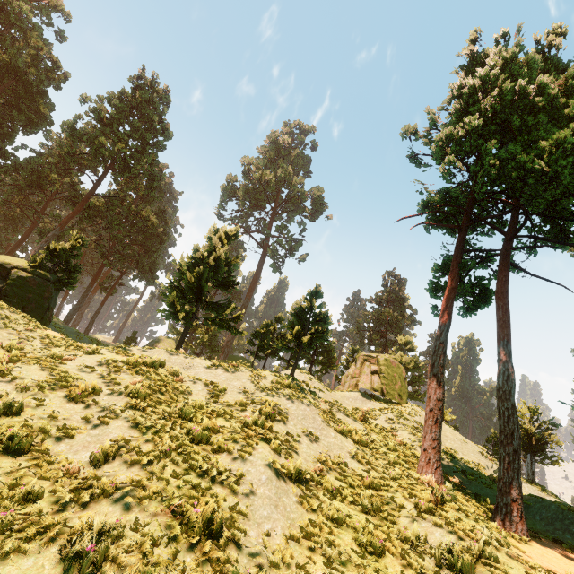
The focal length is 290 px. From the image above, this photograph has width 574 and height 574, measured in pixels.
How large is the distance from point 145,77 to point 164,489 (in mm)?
42897

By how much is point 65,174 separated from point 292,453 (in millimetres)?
45073

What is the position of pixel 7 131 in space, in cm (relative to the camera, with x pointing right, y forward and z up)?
(-3298, 3388, 1837)

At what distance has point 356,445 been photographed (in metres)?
11.5

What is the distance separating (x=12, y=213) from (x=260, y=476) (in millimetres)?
53714

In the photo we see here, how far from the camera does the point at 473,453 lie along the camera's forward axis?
18.2 metres

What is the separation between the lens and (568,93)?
42.7 feet

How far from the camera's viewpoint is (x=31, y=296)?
16.9m

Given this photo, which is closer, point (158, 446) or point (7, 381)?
point (158, 446)

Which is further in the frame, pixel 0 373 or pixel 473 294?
pixel 473 294

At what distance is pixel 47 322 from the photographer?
732 inches

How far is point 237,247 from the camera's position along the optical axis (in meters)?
67.1

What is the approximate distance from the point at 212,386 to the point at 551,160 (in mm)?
16335

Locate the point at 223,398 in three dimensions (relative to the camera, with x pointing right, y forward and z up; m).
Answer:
(-2.60, 11.80, -4.59)

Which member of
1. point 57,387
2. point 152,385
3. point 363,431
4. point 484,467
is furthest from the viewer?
point 484,467

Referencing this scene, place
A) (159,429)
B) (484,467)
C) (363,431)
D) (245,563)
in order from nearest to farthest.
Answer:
1. (245,563)
2. (159,429)
3. (363,431)
4. (484,467)

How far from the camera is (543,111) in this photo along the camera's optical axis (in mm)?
13461

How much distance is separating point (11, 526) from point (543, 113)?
72.2 ft

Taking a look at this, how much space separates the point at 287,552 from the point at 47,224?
62.1m

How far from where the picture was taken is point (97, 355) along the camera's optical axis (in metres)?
11.9

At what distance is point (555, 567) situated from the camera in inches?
281

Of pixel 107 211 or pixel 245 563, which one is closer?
pixel 245 563

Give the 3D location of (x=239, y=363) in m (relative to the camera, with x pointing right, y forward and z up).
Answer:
(-2.56, 15.30, -4.09)
